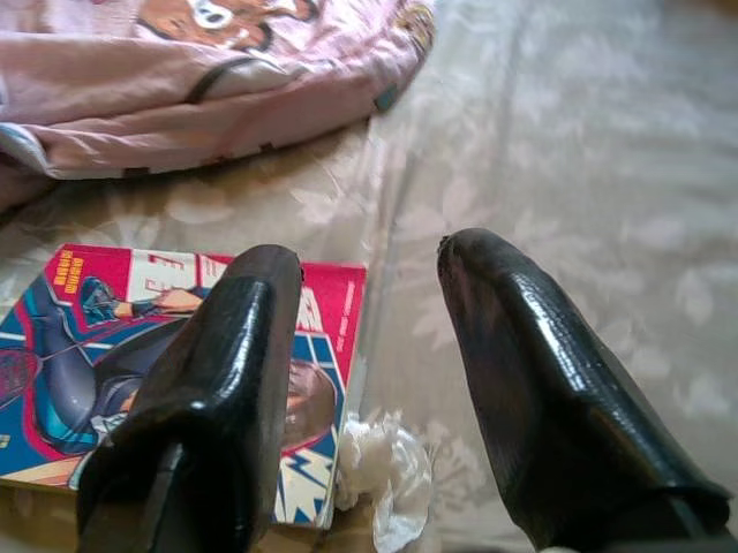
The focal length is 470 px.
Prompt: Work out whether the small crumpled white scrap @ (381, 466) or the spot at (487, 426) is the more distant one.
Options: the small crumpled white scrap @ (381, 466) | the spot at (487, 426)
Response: the small crumpled white scrap @ (381, 466)

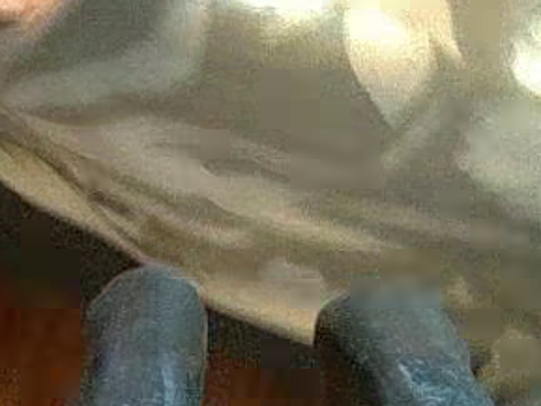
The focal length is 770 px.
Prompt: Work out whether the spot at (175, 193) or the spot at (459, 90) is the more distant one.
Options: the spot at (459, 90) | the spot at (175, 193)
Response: the spot at (175, 193)

